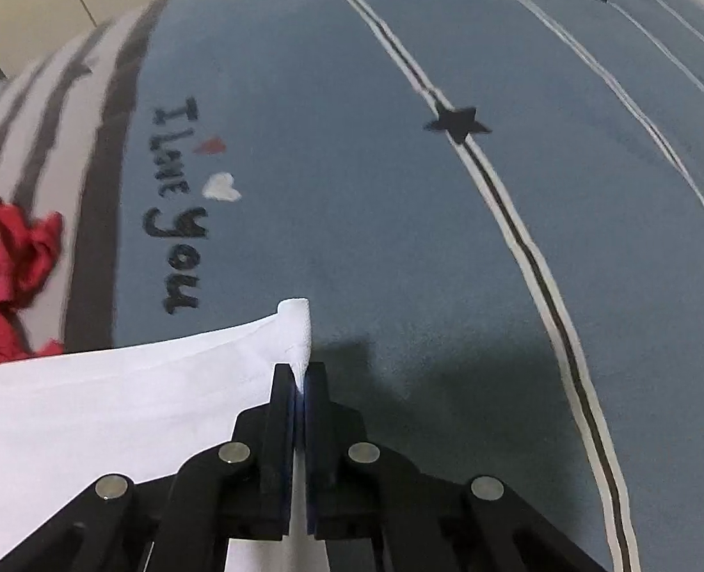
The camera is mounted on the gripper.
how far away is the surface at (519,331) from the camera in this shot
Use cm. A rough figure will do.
~17 cm.

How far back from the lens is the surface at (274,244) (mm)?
~197 mm.

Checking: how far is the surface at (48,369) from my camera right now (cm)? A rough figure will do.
~16 cm.

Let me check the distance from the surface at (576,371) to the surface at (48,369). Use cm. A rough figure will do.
~26 cm.

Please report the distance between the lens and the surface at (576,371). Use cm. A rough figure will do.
~15 cm.

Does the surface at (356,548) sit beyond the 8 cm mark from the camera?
Yes.

